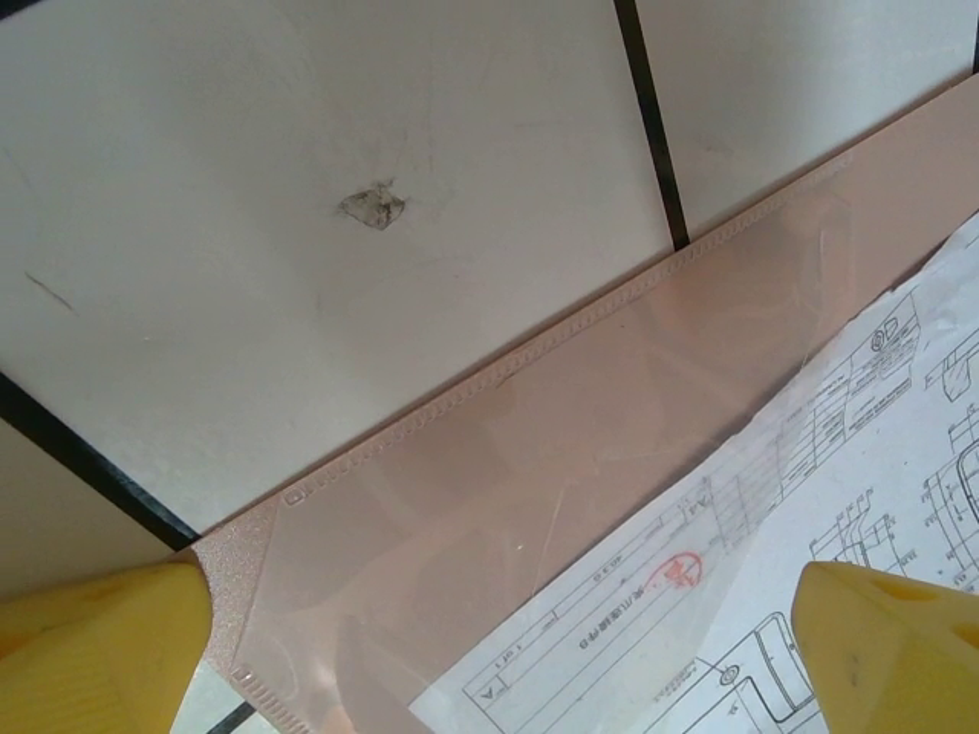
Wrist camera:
Tell me the distance from the viewpoint to the small scuff seen at (375, 207).
Answer: 3.4 inches
left or right for the sheet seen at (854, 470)
Answer: right
Should the end effector go left or right so it's aligned with the small scuff seen at (375, 207)?
Answer: left
How far in front of the end effector tip, along its axis, is the sheet?
Answer: 3.6 inches
